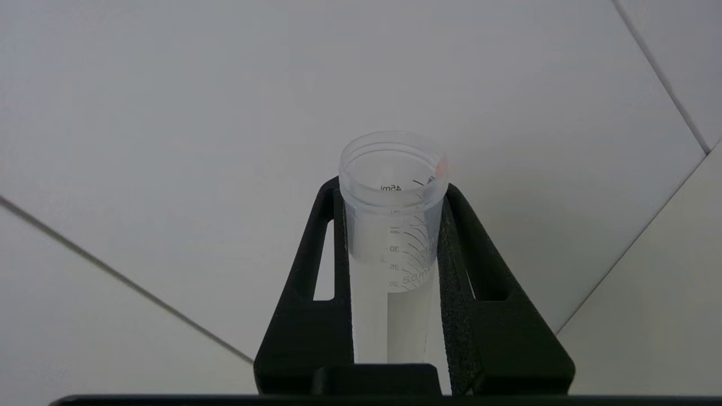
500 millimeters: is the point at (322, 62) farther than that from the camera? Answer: No
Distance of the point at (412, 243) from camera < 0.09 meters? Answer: No
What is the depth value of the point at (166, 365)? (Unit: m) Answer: Estimated at 0.267 meters.
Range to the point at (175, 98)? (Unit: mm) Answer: 235 millimeters.
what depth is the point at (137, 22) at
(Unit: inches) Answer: The point at (137, 22) sits about 8.7 inches away.
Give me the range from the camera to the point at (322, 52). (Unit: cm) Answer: The camera is 24.7 centimeters from the point at (322, 52).
